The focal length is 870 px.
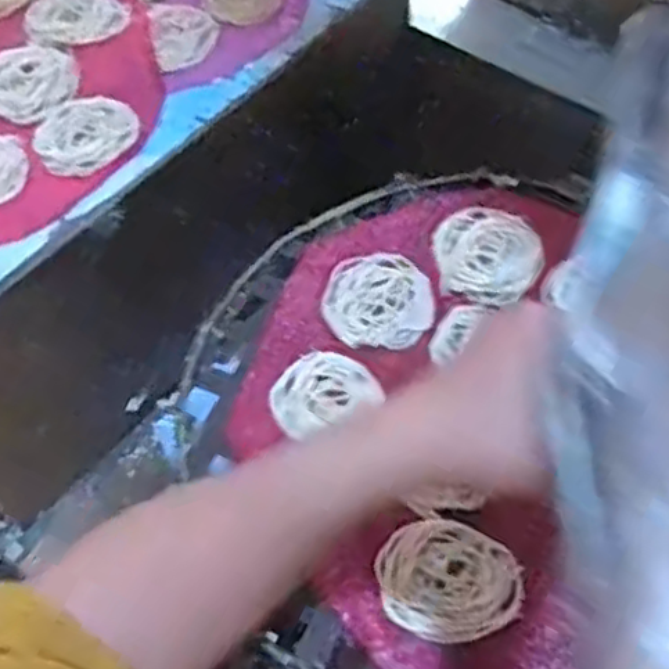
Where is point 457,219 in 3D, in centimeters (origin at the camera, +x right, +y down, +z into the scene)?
(8.8, -8.0, 61.6)

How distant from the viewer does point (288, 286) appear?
589 millimetres

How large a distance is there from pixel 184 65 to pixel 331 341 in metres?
0.256

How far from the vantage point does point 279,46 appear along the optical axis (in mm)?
694

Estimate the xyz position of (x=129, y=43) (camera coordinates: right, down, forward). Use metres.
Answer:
(-0.153, -0.218, 0.685)

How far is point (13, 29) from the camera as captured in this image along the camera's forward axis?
0.697 metres

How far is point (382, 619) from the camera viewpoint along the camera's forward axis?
1.501 feet

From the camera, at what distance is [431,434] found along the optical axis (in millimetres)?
317

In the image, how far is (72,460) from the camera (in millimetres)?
652

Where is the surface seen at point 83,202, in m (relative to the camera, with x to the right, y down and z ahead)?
(-0.167, -0.086, 0.602)

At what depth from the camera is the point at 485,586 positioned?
466 mm

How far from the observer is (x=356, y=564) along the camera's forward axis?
47.7 centimetres

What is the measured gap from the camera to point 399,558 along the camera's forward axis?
475 millimetres
